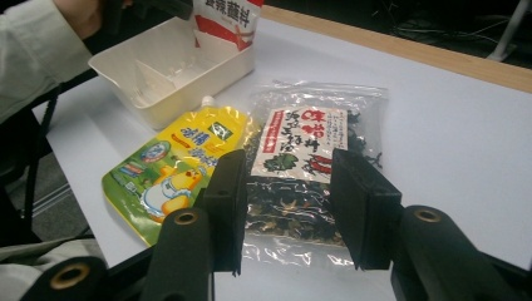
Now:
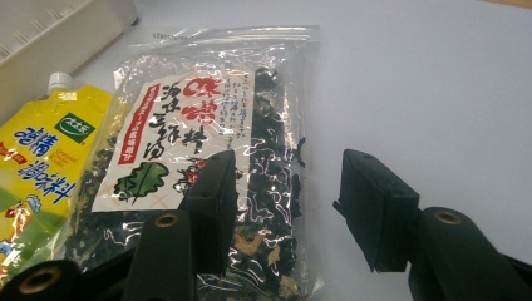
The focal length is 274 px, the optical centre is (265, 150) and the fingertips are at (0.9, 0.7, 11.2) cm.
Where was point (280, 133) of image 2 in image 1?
[365, 148]
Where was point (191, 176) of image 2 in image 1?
[312, 163]
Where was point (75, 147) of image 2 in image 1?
[221, 142]
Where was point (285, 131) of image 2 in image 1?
[368, 147]
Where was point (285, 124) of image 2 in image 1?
[368, 144]
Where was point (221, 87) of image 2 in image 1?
[325, 117]
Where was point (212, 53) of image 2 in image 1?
[316, 96]
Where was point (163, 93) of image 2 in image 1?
[287, 116]
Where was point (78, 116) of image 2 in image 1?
[222, 124]
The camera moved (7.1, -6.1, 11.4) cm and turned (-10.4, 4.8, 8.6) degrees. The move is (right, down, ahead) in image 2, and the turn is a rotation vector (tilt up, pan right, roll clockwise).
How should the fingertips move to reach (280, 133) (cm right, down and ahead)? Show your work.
In image 1: (365, 148)
Lens distortion: small
Corrected for the turn = (365, 148) rotated by (10.4, -4.8, -8.6) degrees = (337, 85)
Parallax in x = 337 - 280 = 57 px
Pixels from centre = 337 - 265 = 72 px
Depth = (focal length * move right - pixels from centre * move ahead) / parallax = (274 * 7.1 - 72 * 11.4) / 57 = (1945.4 - 820.8) / 57 = 1124.6 / 57 = 19.7 cm
Right of the camera = (x - centre x) * depth / focal length = (280 - 265) * 19.7 / 274 = 1.1 cm
Down from the camera = (y - centre y) * depth / focal length = (133 - 150) * 19.7 / 274 = -1.2 cm
Offset = (right, down, depth) - fingertips = (1.1, -1.2, 19.7) - (0.9, 0.7, 11.2) = (0.2, -1.9, 8.5) cm
Between the fingers? no
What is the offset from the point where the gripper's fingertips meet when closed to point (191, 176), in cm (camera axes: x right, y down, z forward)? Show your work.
In image 1: (312, 163)
Lens distortion: small
Corrected for the turn = (312, 163) rotated by (10.4, -4.8, -8.6) degrees = (287, 108)
Parallax in x = 287 - 191 = 96 px
Pixels from centre = 287 - 265 = 22 px
Depth = (focal length * move right - pixels from centre * move ahead) / parallax = (274 * 7.1 - 22 * 11.4) / 96 = (1945.4 - 250.8) / 96 = 1694.6 / 96 = 17.7 cm
Right of the camera = (x - centre x) * depth / focal length = (191 - 265) * 17.7 / 274 = -4.8 cm
Down from the camera = (y - centre y) * depth / focal length = (176 - 150) * 17.7 / 274 = 1.7 cm
Offset = (right, down, depth) - fingertips = (-4.8, 1.7, 17.7) - (0.9, 0.7, 11.2) = (-5.7, 1.0, 6.5) cm
Between the fingers? no
